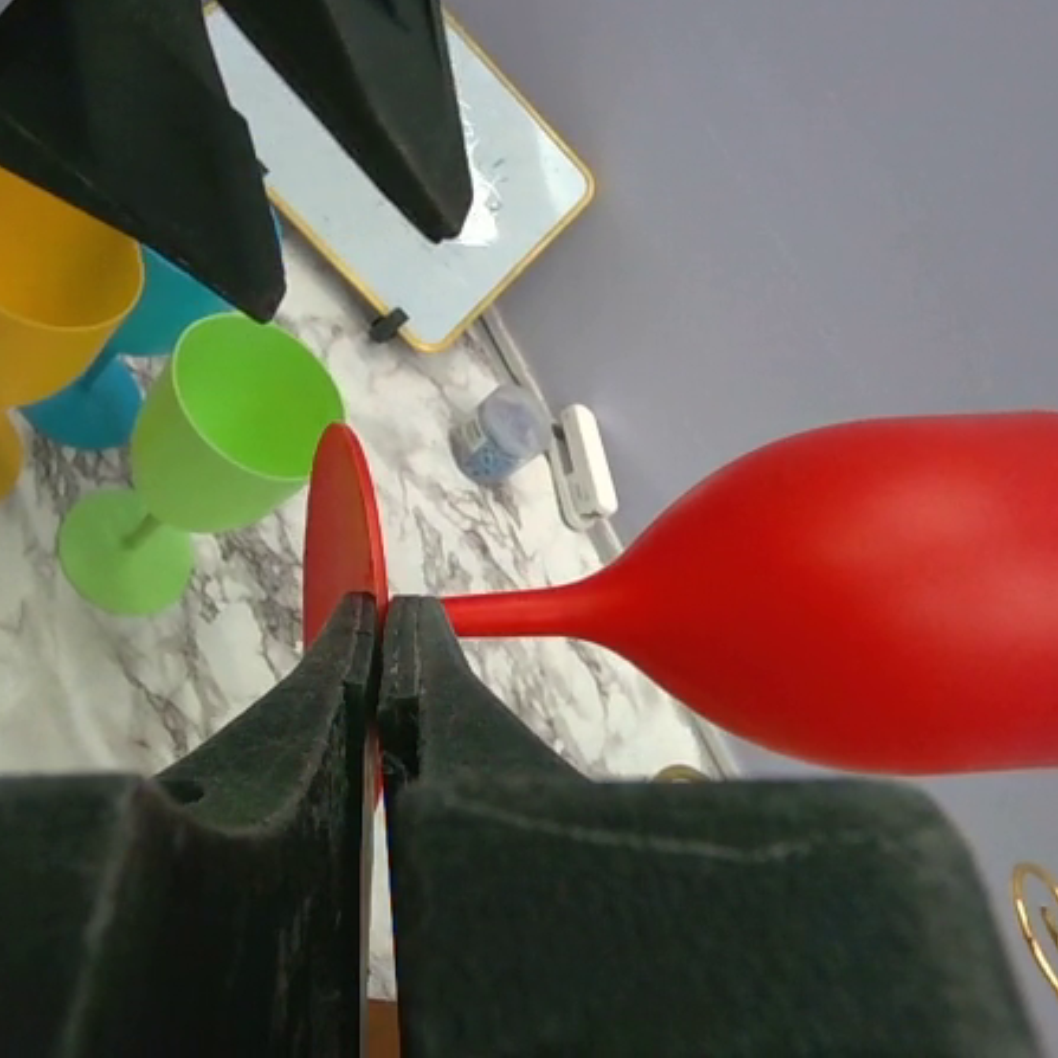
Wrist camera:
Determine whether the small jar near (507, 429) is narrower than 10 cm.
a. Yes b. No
a
